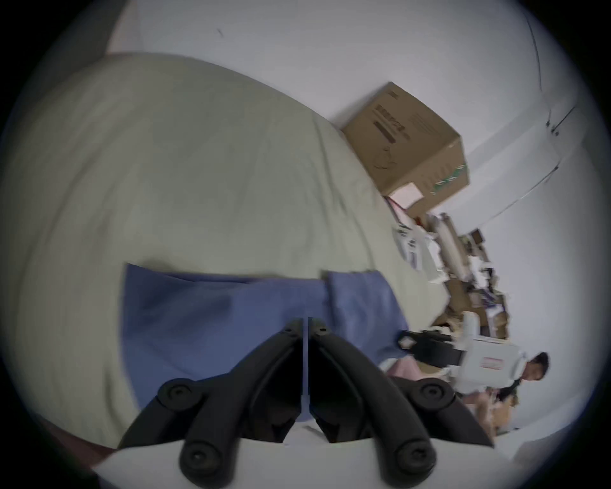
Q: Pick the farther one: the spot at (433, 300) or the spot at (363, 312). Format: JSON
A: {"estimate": "spot at (433, 300)"}
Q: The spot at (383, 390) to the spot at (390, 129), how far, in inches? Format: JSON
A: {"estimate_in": 42.7}
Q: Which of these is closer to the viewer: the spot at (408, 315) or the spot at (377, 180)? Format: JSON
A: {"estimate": "spot at (408, 315)"}
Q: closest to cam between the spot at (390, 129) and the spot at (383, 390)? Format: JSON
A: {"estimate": "spot at (383, 390)"}
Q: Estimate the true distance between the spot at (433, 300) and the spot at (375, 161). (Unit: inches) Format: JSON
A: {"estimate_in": 29.1}
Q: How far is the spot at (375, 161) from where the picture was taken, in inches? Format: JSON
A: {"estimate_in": 33.3}
